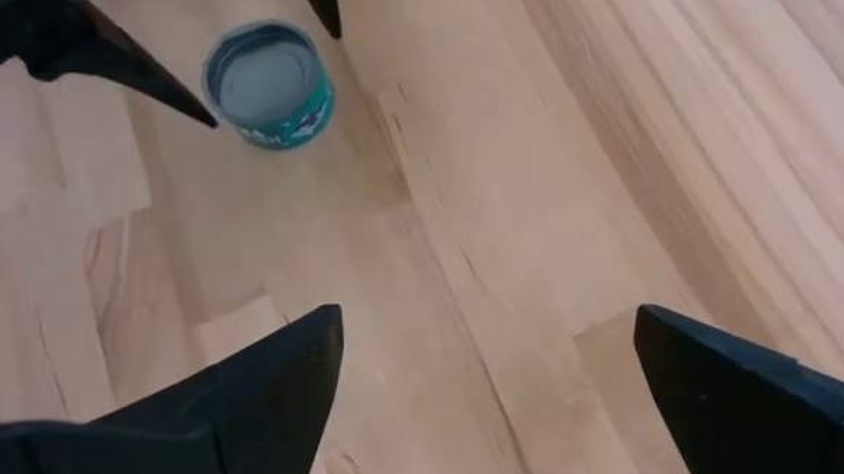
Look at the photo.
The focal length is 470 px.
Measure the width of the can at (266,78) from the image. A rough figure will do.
It measures about 6 cm.
